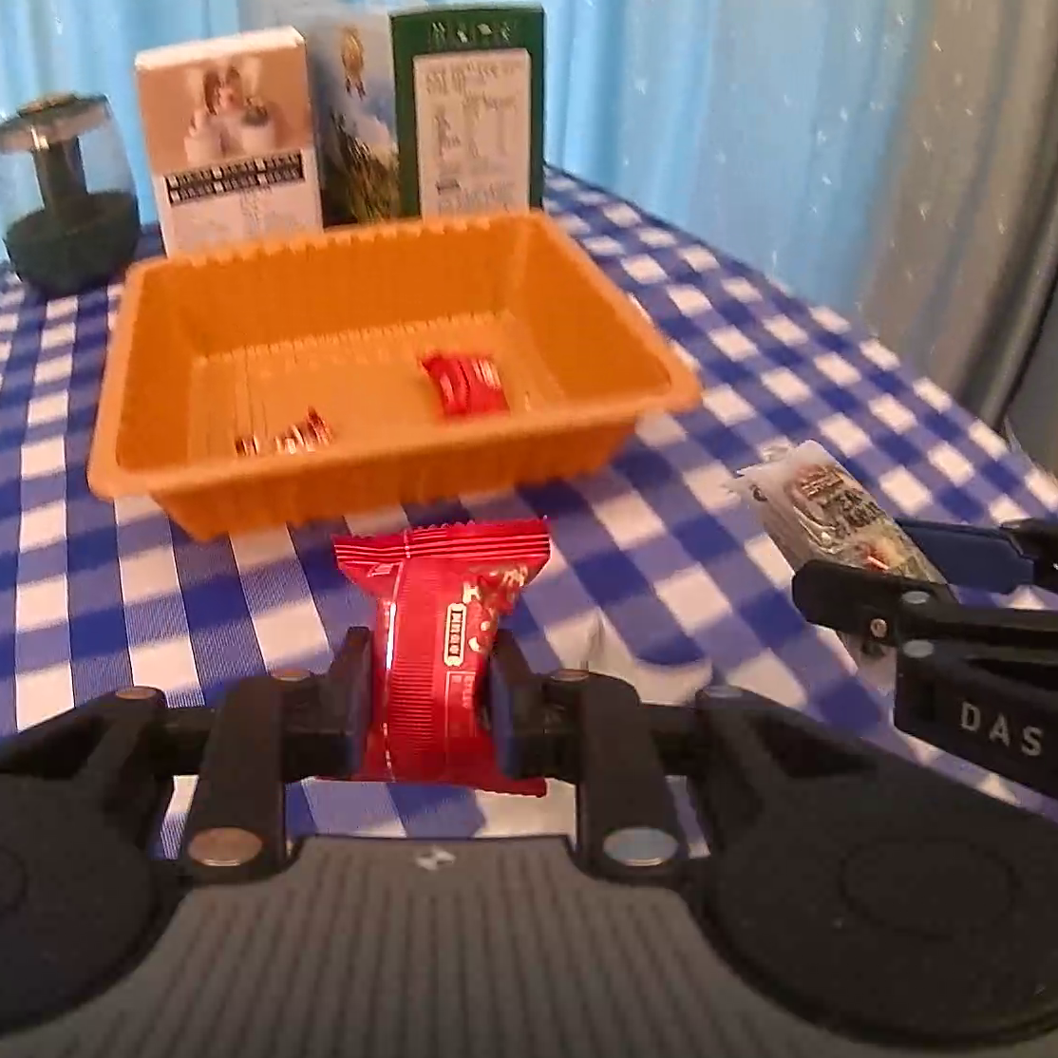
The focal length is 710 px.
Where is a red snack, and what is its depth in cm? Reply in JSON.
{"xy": [438, 639], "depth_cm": 14.2}
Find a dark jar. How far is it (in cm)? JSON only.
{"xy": [67, 195], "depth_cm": 51.5}
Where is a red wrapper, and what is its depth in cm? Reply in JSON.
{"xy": [465, 385], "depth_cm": 37.6}
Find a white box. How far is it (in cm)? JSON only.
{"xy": [235, 141], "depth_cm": 49.1}
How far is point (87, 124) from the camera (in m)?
0.486
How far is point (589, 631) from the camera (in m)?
0.287
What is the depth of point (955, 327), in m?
0.994
